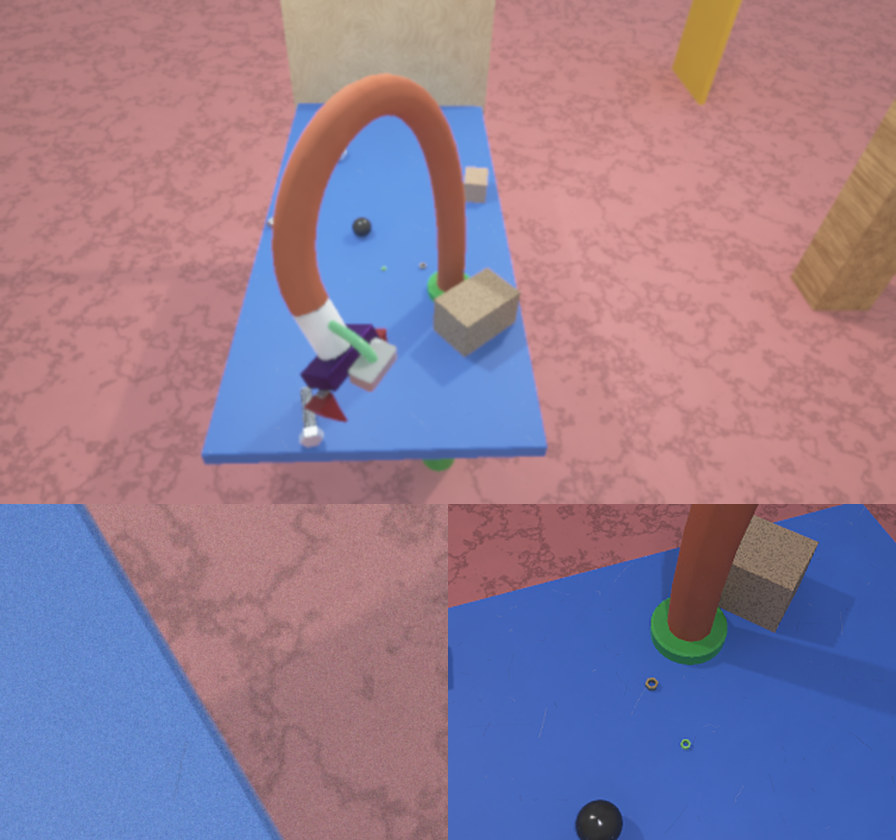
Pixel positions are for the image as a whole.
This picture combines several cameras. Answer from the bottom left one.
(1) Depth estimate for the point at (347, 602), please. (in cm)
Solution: 81.9 cm
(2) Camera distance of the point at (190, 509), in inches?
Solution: 32.7 in
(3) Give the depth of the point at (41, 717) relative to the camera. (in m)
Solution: 0.208 m
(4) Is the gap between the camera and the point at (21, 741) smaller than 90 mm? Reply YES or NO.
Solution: NO
